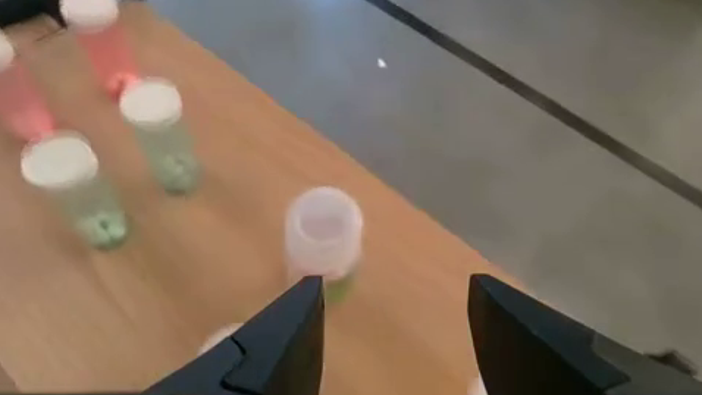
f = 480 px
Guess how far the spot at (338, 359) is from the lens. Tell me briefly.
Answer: I'd estimate 0.22 m.
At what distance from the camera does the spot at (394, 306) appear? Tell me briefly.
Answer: Its depth is about 0.24 m.
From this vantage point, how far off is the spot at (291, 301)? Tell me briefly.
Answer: Roughly 0.09 m.
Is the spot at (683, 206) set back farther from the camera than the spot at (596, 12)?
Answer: No
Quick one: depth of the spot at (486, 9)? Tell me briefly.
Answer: Around 1.99 m.
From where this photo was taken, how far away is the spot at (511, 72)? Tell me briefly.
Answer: That's 1.80 m.
